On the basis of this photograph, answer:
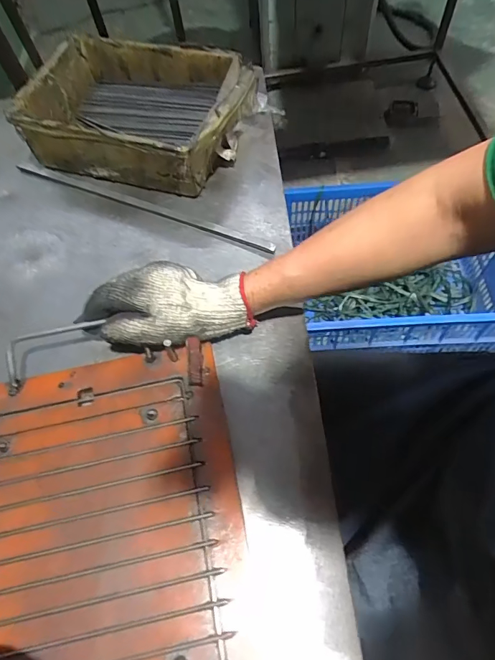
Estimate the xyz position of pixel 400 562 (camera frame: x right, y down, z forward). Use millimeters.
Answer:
(151, 229, 408)

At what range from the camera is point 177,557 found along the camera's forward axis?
0.32 m

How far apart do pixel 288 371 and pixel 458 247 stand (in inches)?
7.19

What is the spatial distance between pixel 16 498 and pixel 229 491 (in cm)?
17.8

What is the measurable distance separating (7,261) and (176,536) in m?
0.36

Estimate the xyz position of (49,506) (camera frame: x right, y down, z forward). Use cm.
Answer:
(-16.4, 14.6, 34.2)

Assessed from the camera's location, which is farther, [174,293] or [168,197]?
[168,197]

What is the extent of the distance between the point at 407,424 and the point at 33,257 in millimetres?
465

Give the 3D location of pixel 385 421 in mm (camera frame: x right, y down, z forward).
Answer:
(155, 103, 466)

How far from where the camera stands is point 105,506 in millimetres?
341

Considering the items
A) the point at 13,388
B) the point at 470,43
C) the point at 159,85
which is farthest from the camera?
the point at 470,43

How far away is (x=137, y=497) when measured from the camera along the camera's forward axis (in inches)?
13.49

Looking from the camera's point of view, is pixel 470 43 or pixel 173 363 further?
pixel 470 43

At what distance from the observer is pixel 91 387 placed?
0.39 metres

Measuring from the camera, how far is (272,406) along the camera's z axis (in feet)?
1.27

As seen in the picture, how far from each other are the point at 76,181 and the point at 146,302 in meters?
0.27

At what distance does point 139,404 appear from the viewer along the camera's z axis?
1.244ft

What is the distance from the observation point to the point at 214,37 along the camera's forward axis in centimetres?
225.3

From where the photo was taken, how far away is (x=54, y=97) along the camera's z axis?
54.4cm

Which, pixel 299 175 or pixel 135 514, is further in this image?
pixel 299 175

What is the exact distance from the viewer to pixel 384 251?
0.34 metres

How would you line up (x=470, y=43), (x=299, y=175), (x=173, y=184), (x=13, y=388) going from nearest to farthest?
1. (x=13, y=388)
2. (x=173, y=184)
3. (x=299, y=175)
4. (x=470, y=43)

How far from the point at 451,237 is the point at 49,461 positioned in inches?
15.10
